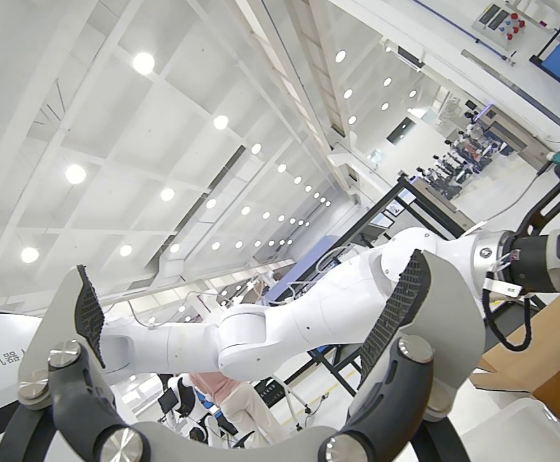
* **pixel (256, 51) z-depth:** 14.1 feet
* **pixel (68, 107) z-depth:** 9.6 feet
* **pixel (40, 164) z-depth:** 9.9 feet
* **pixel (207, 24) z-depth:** 11.8 feet
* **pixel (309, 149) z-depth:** 21.9 feet
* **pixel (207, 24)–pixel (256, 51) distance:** 2.8 feet
